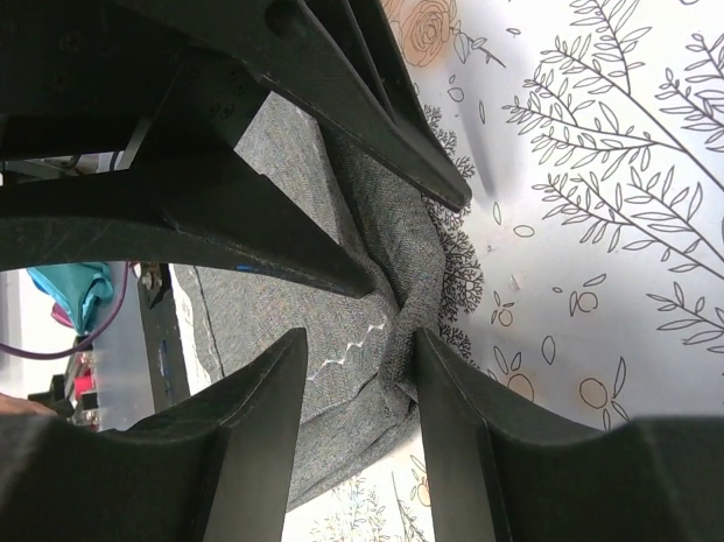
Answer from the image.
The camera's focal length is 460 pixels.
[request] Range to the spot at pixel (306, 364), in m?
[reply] 0.143 m
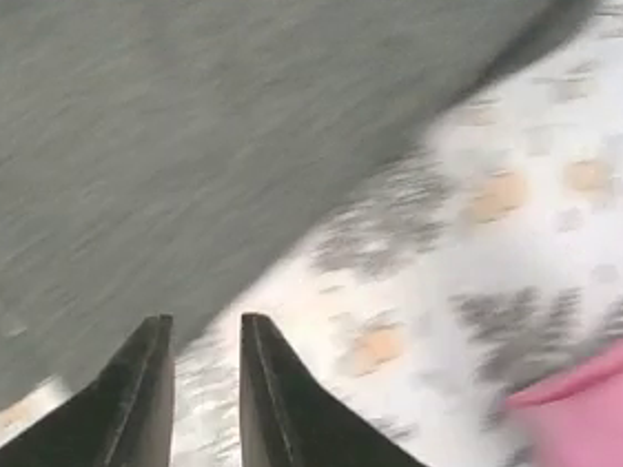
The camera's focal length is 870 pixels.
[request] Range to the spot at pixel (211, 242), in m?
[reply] 0.291 m
